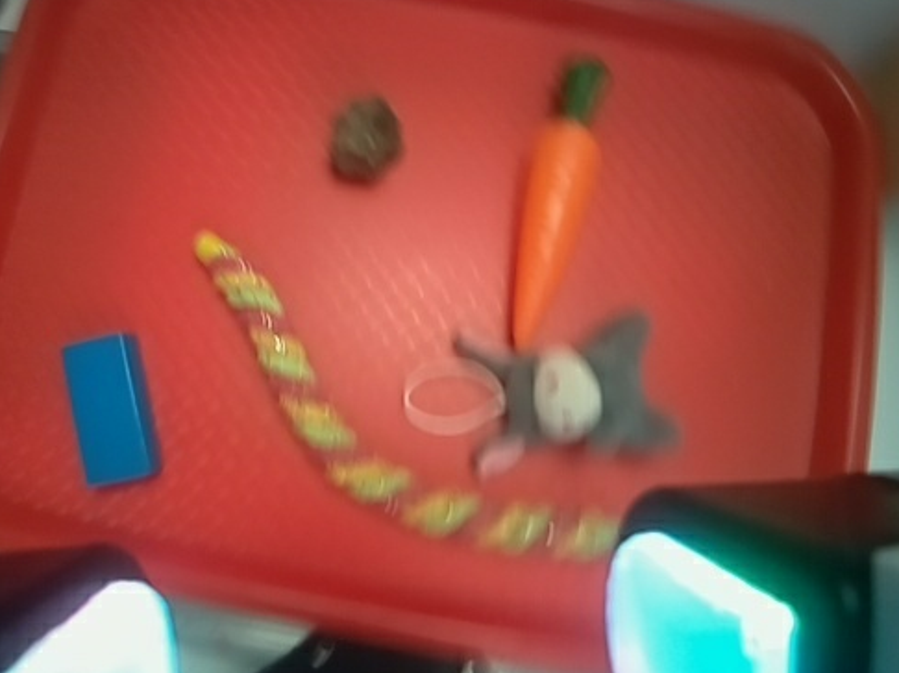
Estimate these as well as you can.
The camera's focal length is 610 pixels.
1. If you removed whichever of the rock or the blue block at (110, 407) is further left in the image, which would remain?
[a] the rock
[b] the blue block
a
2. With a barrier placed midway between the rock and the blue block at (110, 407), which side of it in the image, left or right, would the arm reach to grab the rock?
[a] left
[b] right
b
